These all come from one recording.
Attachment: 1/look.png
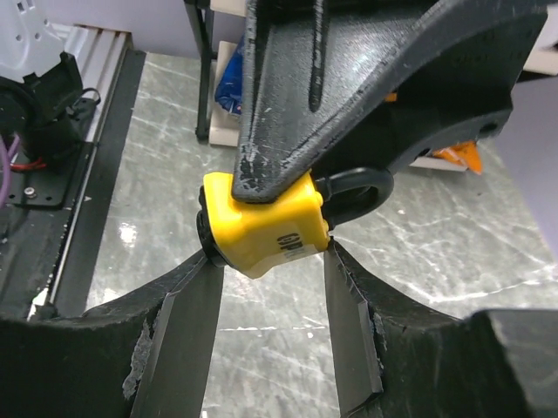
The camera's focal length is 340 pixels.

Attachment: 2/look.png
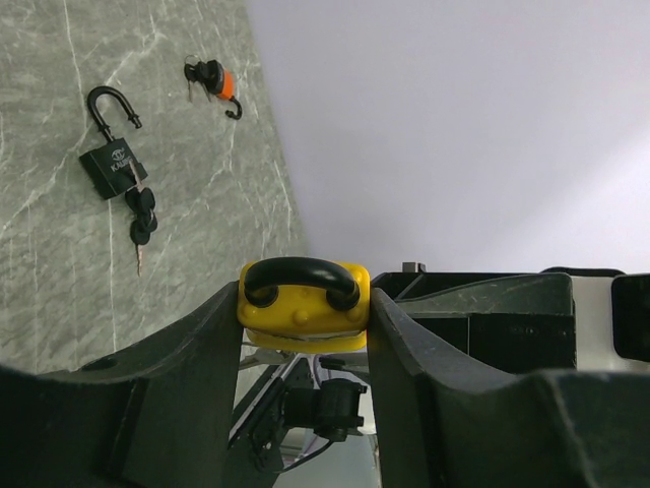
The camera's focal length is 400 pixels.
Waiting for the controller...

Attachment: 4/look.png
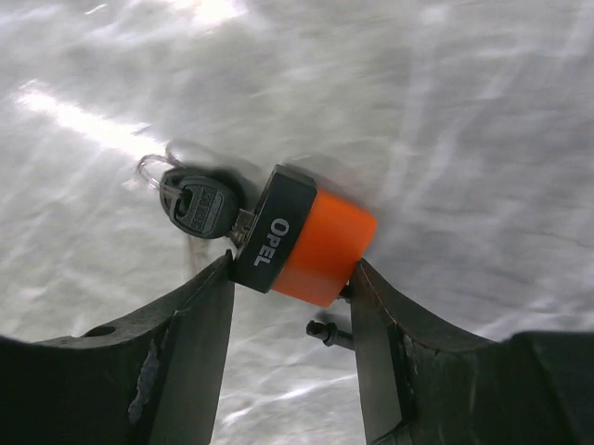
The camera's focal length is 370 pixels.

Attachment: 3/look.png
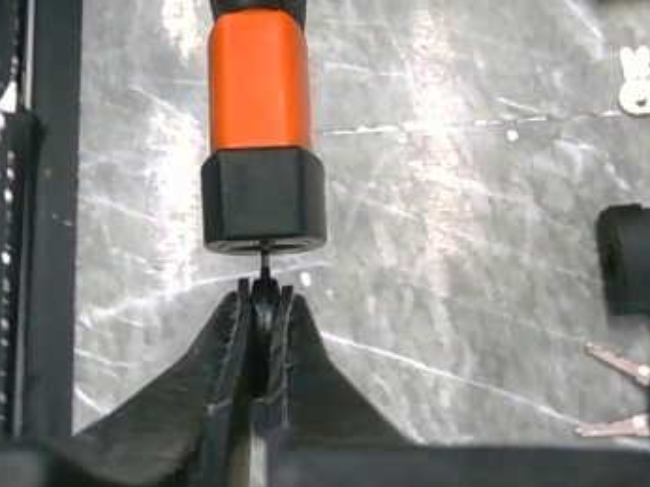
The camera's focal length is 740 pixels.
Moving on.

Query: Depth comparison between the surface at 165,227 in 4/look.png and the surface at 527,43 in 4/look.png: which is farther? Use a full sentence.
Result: Ranking the surface at 165,227 in 4/look.png and the surface at 527,43 in 4/look.png by depth, the farther comes out as the surface at 165,227 in 4/look.png.
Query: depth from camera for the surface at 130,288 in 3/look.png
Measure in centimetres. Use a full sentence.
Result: The surface at 130,288 in 3/look.png sits 41.9 cm from the camera.
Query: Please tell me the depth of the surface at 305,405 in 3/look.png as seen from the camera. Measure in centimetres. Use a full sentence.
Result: From where the picture was taken, the surface at 305,405 in 3/look.png is about 8.9 cm away.
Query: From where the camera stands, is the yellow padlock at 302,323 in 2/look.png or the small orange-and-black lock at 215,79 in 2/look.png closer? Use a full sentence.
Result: In the comparison between the yellow padlock at 302,323 in 2/look.png and the small orange-and-black lock at 215,79 in 2/look.png, the closer to the camera is the yellow padlock.
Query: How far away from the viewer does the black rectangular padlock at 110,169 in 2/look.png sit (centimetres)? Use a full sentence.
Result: As far as I can tell, the black rectangular padlock at 110,169 in 2/look.png is 39.6 cm from the camera.
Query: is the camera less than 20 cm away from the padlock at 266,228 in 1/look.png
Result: Yes
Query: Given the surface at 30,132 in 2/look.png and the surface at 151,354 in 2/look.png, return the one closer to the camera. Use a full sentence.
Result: Of the surface at 30,132 in 2/look.png and the surface at 151,354 in 2/look.png, the camera is closer to the surface at 151,354 in 2/look.png.
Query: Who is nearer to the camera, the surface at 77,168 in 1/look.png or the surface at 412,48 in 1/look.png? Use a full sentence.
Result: The surface at 77,168 in 1/look.png and the surface at 412,48 in 1/look.png differ in depth, and the closer of them is the surface at 412,48 in 1/look.png.
